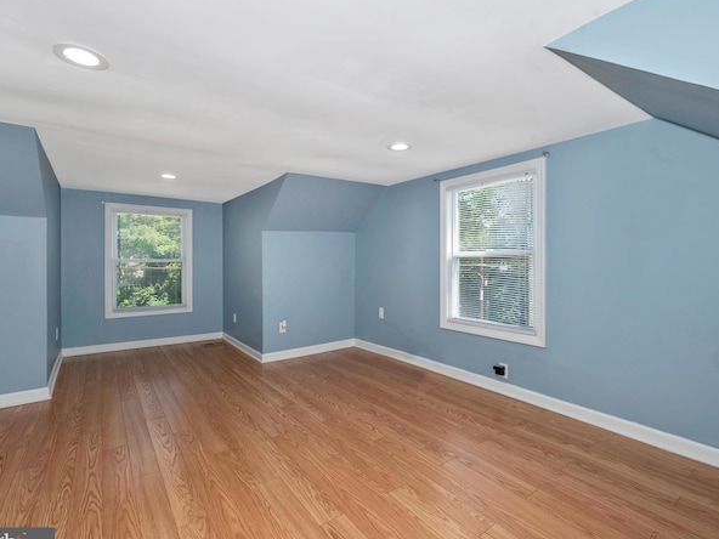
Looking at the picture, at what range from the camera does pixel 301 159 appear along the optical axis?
126 inches

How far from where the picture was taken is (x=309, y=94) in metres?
1.92

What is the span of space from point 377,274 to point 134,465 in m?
3.20

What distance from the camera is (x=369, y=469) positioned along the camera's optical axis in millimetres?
2087

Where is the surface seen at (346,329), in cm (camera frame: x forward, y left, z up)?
(497, 19, -85)

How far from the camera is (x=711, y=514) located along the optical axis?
1.77 metres

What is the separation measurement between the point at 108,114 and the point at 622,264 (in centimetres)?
355

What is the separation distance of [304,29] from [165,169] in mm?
2687

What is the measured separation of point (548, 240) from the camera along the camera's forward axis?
2.91 m

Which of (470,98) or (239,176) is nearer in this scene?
(470,98)

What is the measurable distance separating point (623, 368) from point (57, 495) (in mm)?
3524

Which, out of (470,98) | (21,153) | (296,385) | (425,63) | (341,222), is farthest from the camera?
(341,222)

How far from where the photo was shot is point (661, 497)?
188 centimetres

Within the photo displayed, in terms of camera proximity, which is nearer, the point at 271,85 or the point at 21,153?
the point at 271,85

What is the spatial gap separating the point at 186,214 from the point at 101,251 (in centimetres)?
118

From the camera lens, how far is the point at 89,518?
1.63m

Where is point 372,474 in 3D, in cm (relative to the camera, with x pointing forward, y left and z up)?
(204, -7, -118)

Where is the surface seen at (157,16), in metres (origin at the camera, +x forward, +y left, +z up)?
(1.26, 0.74, 0.93)

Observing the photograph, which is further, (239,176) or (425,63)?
(239,176)

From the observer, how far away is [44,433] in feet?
7.94

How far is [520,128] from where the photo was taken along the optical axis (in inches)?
98.1

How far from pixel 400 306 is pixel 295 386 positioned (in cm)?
158

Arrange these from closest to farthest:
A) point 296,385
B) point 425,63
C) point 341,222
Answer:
point 425,63 → point 296,385 → point 341,222
